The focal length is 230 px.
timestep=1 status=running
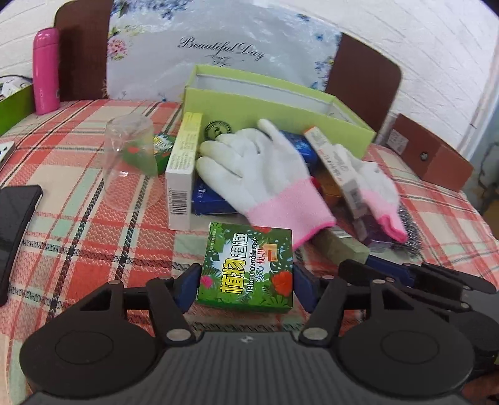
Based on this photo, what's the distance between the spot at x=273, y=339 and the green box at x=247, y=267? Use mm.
82 mm

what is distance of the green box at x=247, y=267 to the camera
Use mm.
140 mm

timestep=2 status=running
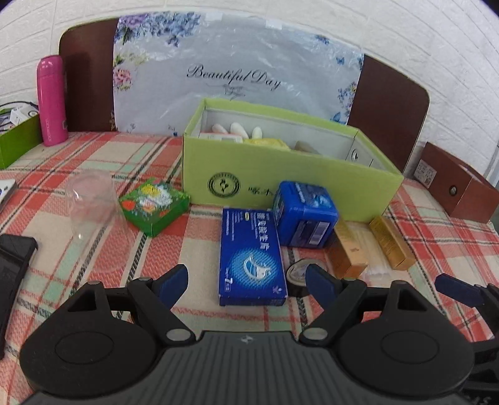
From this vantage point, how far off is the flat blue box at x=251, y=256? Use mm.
206 mm

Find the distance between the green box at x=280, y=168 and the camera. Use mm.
244 mm

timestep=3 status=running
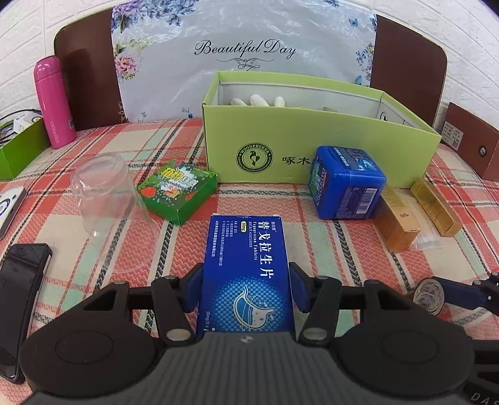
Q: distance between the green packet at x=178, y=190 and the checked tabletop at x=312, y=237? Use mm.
129 mm

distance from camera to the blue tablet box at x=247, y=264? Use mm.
140 mm

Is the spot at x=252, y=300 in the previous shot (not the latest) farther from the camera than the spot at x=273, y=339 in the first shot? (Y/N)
Y

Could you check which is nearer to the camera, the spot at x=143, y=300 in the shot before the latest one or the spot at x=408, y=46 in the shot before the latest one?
the spot at x=143, y=300 in the shot before the latest one

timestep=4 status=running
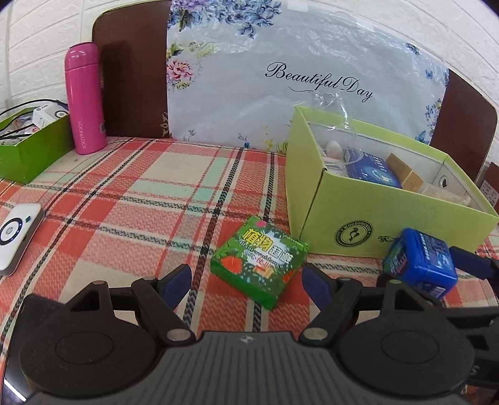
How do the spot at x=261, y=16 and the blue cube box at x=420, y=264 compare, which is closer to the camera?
the blue cube box at x=420, y=264

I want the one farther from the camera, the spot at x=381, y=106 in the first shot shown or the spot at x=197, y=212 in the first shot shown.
the spot at x=381, y=106 in the first shot shown

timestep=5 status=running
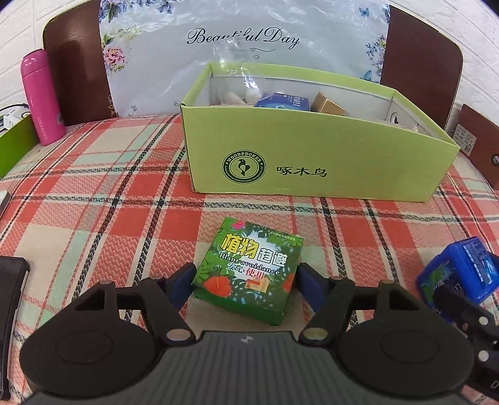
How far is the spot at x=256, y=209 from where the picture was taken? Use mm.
205 mm

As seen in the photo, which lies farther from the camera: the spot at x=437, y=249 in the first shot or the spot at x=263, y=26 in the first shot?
the spot at x=263, y=26 in the first shot

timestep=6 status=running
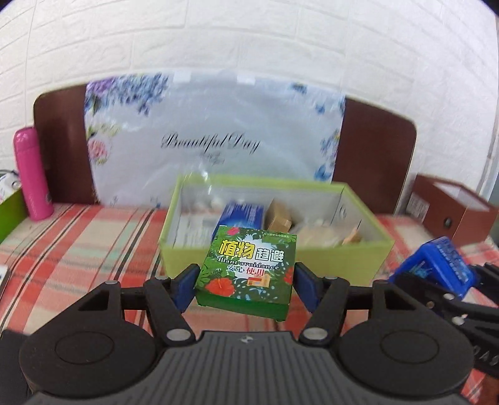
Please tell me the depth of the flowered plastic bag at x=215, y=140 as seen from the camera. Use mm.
390 mm

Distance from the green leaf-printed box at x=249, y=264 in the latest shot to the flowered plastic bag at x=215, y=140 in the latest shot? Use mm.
302 mm

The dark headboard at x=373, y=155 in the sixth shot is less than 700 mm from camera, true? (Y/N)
Y

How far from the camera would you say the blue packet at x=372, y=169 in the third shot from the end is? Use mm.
224 mm

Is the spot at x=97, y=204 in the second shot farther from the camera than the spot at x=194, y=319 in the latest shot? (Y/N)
N

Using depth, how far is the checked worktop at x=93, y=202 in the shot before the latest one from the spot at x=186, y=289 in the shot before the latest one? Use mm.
157 mm

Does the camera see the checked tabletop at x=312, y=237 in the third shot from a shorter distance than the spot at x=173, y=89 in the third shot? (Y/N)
Y

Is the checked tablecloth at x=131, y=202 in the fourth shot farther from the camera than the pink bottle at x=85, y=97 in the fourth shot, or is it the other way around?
the pink bottle

